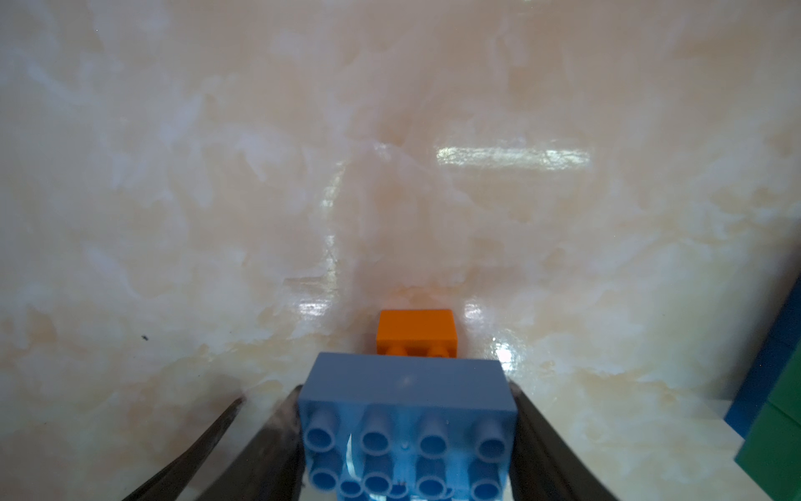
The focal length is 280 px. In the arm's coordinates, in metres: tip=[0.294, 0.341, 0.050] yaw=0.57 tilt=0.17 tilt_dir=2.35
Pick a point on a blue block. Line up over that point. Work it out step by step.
Blue block: at (407, 423)
Going straight down, the gripper lands at: (400, 407)
Offset right in the image ≈ 0.001 m
Offset up in the image ≈ 0.013 m (as if seen from straight overhead; perspective puts the point's pixel below the landing spot)
Image right, in the arm's axes = (cos(yaw), sin(yaw)) = (cos(0.57), sin(0.57)) = (0.842, 0.540)
Image up, in the arm's axes = (-sin(yaw), cos(yaw)) = (-0.540, 0.842)
Move = offset right × image right + offset up × image up = 0.001 × (0.842, 0.540) + 0.013 × (-0.540, 0.842) = (-0.006, 0.011) m
Target = tip + move = (0.294, 0.341) + (-0.006, 0.011) = (0.288, 0.352) m
Distance to move = √((-0.006)² + 0.011²) = 0.013 m
Lined up before the move (within 0.02 m)? 0.013 < 0.02, so yes
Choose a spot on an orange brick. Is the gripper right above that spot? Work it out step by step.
Orange brick: at (415, 332)
Going straight down, the gripper lands at: (400, 407)
Offset right in the image ≈ 0.005 m
Offset up in the image ≈ 0.016 m
Image right, in the arm's axes = (cos(yaw), sin(yaw)) = (cos(0.57), sin(0.57)) = (0.842, 0.540)
Image up, in the arm's axes = (-sin(yaw), cos(yaw)) = (-0.540, 0.842)
Move = offset right × image right + offset up × image up = 0.005 × (0.842, 0.540) + 0.016 × (-0.540, 0.842) = (-0.004, 0.016) m
Target = tip + move = (0.294, 0.341) + (-0.004, 0.016) = (0.290, 0.357) m
Distance to move = √((-0.004)² + 0.016²) = 0.016 m
Lined up (within 0.02 m)? 0.016 < 0.02, so yes
